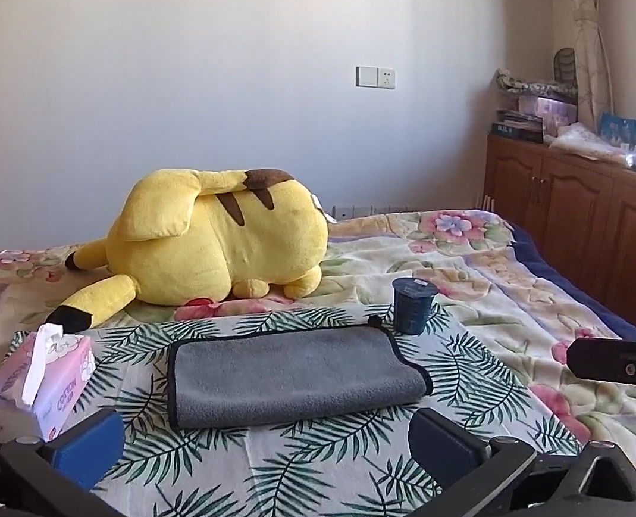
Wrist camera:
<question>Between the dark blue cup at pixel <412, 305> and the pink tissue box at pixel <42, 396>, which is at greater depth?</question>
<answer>The dark blue cup.</answer>
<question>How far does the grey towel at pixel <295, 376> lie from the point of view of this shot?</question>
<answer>19.5 inches.</answer>
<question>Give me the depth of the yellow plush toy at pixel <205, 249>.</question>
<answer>27.4 inches.</answer>
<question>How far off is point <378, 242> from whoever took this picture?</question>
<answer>40.2 inches.</answer>
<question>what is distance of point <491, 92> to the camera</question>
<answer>72.6 inches.</answer>
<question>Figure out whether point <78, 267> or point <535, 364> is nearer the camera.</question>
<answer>Point <535, 364>.</answer>
